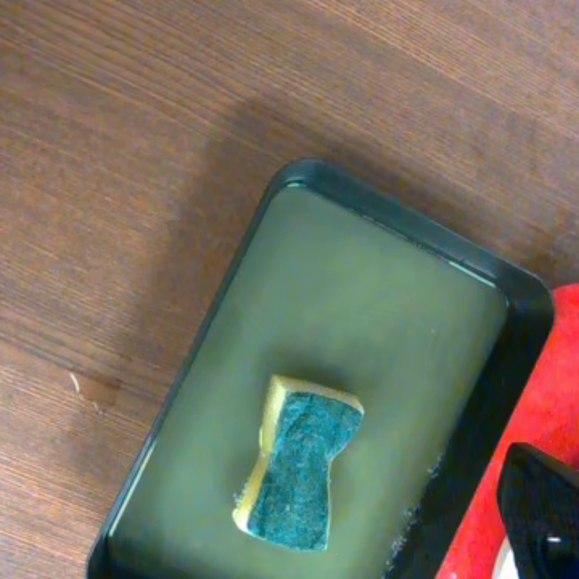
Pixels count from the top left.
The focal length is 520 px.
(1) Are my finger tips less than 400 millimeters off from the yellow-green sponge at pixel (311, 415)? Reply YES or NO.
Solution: YES
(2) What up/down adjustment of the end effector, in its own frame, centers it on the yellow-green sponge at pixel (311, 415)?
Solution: 125 millimeters down
